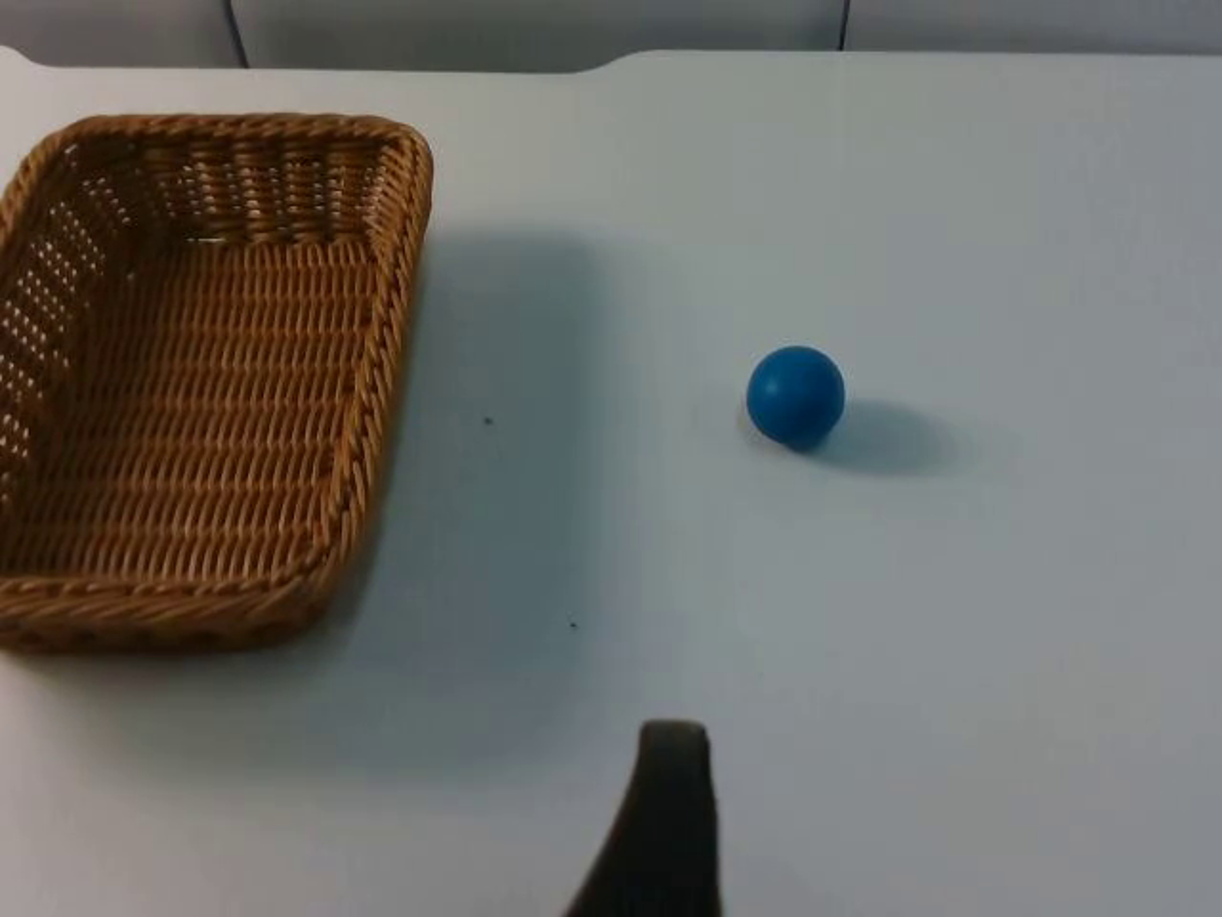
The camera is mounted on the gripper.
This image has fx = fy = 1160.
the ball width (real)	42 millimeters
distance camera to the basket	552 millimeters
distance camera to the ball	496 millimeters
